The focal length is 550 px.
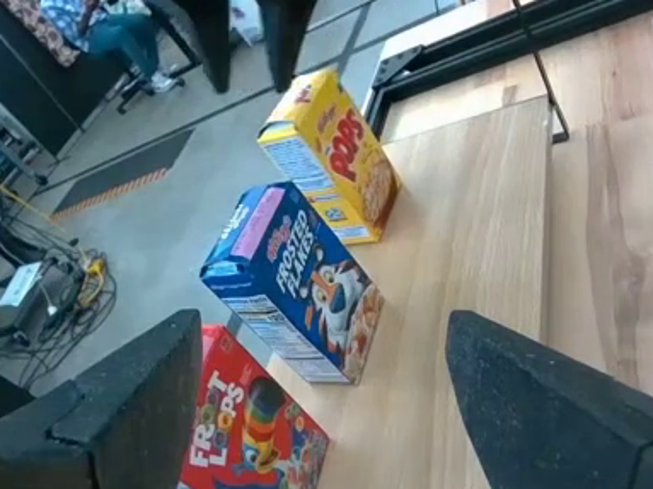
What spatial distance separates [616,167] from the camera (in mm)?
431

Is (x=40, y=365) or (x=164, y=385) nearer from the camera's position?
(x=164, y=385)

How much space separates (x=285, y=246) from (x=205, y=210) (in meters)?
2.493

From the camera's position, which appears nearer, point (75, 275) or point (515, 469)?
point (515, 469)

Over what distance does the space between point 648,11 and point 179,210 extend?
261.1cm

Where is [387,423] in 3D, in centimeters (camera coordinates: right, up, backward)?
(3.5, -10.6, -33.2)

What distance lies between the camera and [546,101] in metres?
0.454

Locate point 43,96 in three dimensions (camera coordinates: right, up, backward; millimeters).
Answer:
(-2625, 1375, -4858)

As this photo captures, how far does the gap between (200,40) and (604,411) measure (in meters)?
0.339

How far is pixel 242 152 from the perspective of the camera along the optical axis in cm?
296.0

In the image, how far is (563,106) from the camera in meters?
0.512

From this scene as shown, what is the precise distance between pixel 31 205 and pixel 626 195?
5051 millimetres

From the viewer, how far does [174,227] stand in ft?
9.141

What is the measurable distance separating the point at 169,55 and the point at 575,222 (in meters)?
4.710

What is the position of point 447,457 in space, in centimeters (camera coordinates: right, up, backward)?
(6.3, -11.3, -30.0)

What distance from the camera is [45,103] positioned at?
4869 millimetres

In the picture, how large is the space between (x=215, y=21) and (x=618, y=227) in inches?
12.09

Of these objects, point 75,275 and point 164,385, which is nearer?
point 164,385

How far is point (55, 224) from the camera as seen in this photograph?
3907 mm

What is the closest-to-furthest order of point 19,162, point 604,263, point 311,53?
point 604,263
point 311,53
point 19,162

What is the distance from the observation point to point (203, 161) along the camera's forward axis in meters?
3.195

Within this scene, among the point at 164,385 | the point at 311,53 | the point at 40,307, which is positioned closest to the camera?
the point at 164,385

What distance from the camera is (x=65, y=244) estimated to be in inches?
126.00
